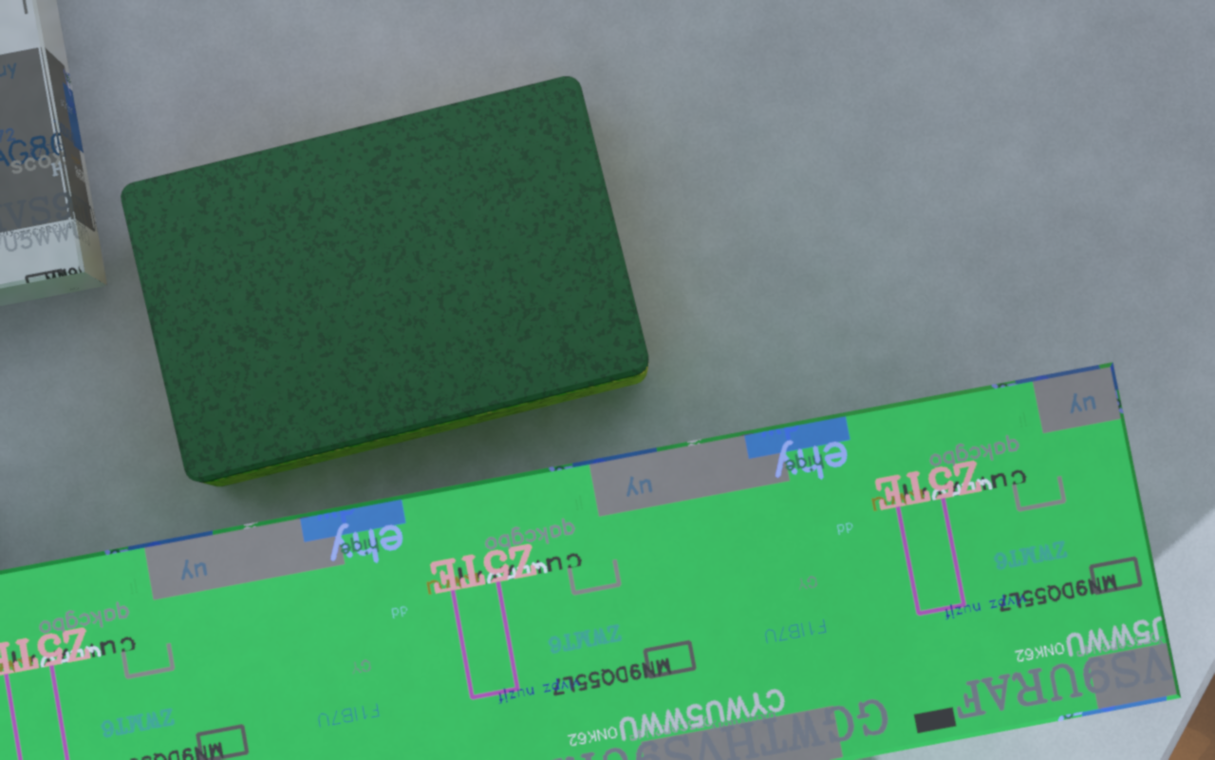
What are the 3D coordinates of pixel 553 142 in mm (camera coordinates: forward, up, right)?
(572, 52, -12)

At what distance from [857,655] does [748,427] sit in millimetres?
170

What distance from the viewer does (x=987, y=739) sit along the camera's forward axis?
592 millimetres

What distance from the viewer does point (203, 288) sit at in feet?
1.869

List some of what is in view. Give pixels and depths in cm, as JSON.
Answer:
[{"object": "sponge", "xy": [384, 283], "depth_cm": 56.9}]

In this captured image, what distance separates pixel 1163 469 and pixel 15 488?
261 millimetres

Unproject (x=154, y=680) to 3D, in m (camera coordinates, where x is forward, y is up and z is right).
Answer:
(0.432, -0.049, -0.075)

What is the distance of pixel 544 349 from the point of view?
56.8cm

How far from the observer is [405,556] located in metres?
0.433

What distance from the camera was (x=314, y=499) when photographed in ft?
1.959

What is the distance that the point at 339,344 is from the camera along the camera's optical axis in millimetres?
568

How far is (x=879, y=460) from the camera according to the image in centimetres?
43.4

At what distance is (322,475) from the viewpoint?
1.961ft

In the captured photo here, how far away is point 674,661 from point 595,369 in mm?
145

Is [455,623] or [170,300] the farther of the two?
[170,300]

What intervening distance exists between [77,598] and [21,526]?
171 mm

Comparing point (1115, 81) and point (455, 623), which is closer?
point (455, 623)
